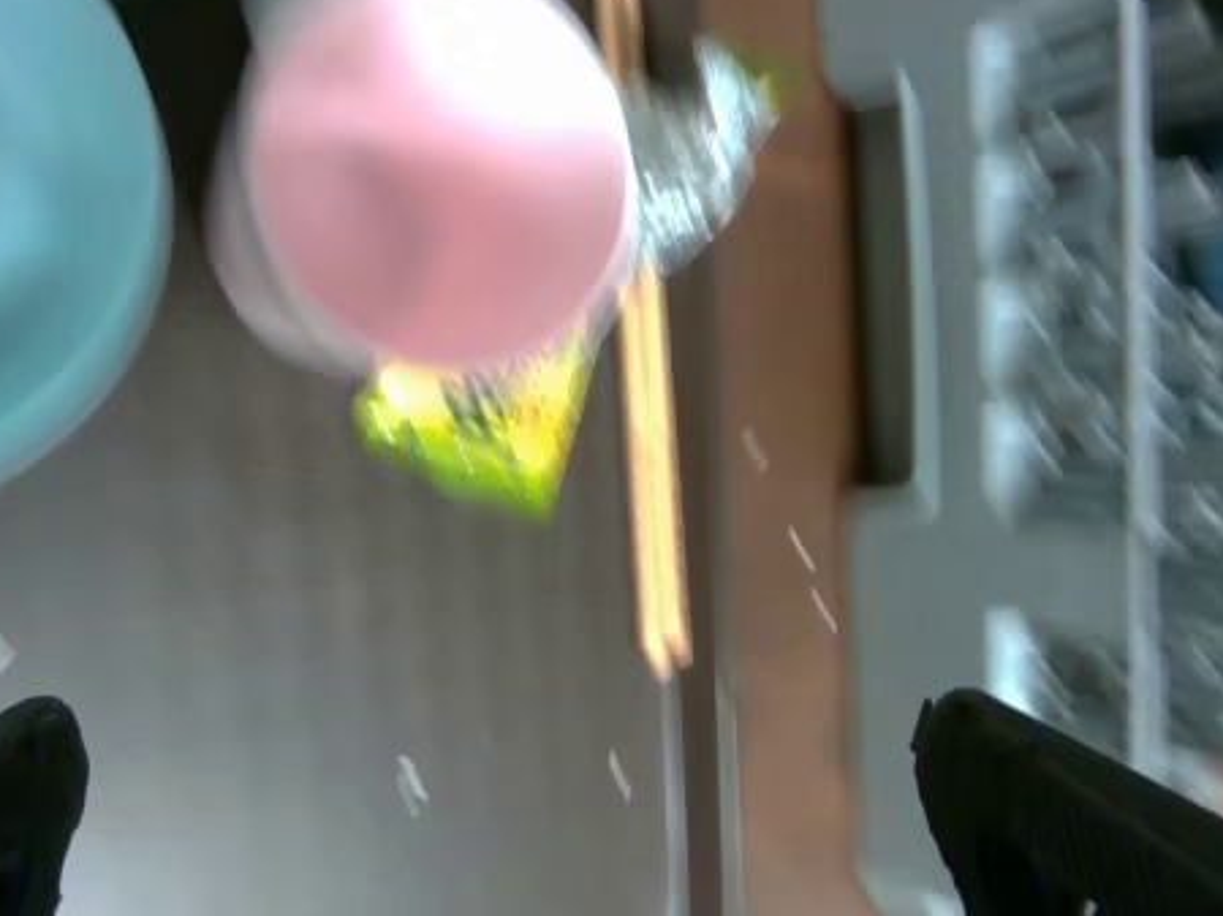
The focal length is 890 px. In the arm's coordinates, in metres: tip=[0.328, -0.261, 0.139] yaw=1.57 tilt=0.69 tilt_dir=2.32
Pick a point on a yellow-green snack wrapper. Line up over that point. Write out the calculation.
Yellow-green snack wrapper: pixel (476, 428)
Spot straight below the gripper: (200, 557)
Gap right in the picture ~ 0.072 m
Gap up in the picture ~ 0.033 m
Picture right, in the arm's axes = (cos(yaw), sin(yaw)) = (cos(1.57), sin(1.57)) = (0.001, 1.000)
Picture up, in the arm's axes = (-sin(yaw), cos(yaw)) = (-1.000, 0.001)
Move = gap right * picture right + gap up * picture up = 0.072 * (0.001, 1.000) + 0.033 * (-1.000, 0.001) = (-0.033, 0.072) m
Goal = tip + move = (0.328, -0.261) + (-0.033, 0.072) = (0.295, -0.189) m
Length of the move = sqrt((-0.033)**2 + 0.072**2) = 0.079 m
Lined up already (within 0.02 m)? 0.079 >= 0.02, so no
